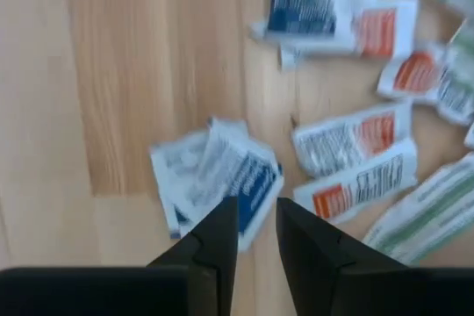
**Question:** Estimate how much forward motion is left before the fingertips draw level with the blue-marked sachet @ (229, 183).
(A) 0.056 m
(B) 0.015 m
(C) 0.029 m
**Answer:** (C) 0.029 m

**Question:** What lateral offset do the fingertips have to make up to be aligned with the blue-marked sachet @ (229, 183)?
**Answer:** 0.011 m to the left

